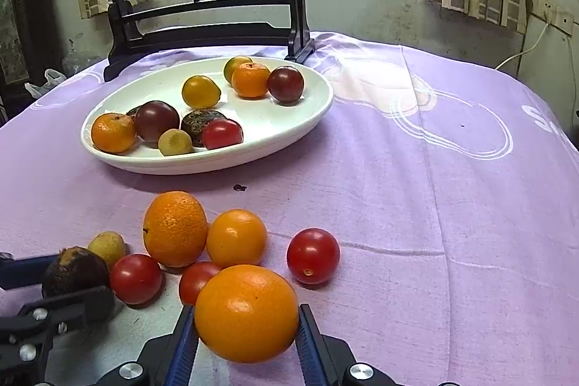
Query: Of the two ends of the x-interval covering the dark fruit near 76,270 and the orange near 247,310, which, left or right, is set by the orange near 247,310?
Result: Right.
Query: Sweeping the orange near 247,310 away from the dark fruit near 76,270 means moving it which way in the image, left or right?
Result: Right.
Query: In 'the red tomato near 314,252 is ___ the camera than the orange near 247,310', which phrase, farther from or closer to, would make the sentence wrong?
Result: Closer to.
Query: Scrolling through this picture from its lower end, which of the red tomato near 314,252 or the orange near 247,310 do you come across first?
Result: The orange.
Query: If a portrait-mode effect kept the foreground crisp and blurred the background, which of the orange near 247,310 or the red tomato near 314,252 would end up sharper?
Result: The orange.
Query: Does a band rising from the image's bottom edge touch the orange near 247,310 before it touches the red tomato near 314,252?
Result: Yes.
